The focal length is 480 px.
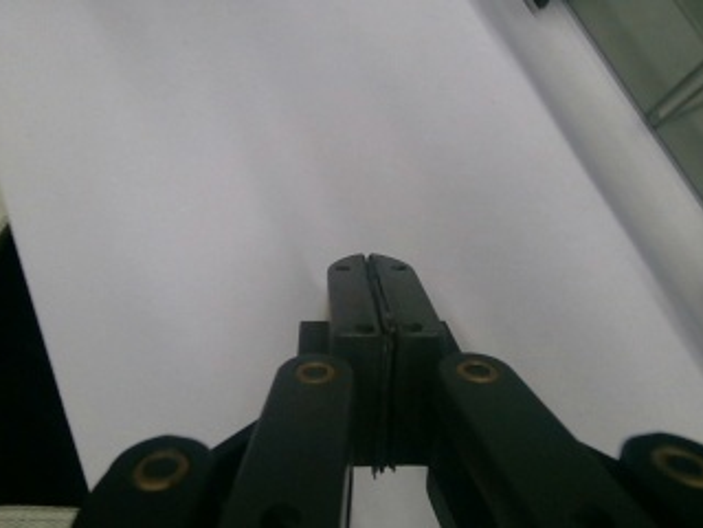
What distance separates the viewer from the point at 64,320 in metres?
0.127

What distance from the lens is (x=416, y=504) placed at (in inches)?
4.37

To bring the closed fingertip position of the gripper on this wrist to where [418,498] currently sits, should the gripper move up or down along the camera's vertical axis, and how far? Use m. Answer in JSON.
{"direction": "down", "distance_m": 0.049}

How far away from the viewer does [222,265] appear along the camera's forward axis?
5.15 inches

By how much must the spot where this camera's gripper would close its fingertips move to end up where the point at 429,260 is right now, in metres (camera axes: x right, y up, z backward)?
(0.019, 0.007, -0.019)

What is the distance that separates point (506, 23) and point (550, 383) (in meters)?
0.108

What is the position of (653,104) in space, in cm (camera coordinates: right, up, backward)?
(8.3, 4.4, -13.5)

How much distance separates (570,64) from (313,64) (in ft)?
0.253

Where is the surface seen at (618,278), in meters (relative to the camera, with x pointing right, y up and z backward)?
(0.071, -0.004, -0.132)

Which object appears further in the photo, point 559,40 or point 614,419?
point 559,40

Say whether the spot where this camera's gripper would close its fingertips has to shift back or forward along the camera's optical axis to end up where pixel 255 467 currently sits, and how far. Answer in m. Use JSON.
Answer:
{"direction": "back", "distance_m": 0.061}

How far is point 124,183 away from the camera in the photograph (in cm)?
13.6

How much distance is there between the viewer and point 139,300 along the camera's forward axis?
129mm

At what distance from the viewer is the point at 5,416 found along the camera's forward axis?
0.530ft

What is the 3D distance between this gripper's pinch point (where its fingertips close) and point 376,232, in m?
0.026

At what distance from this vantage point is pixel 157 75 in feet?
0.473

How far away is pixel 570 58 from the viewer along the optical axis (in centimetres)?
14.6

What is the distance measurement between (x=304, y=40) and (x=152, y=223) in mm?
73

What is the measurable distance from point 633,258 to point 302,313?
0.091m

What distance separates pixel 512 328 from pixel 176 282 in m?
0.091

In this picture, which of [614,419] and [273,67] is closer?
[614,419]

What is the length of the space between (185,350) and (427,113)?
0.316 ft

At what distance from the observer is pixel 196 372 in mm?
124

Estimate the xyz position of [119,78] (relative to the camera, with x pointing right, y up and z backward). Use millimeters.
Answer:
(-72, 58, -144)
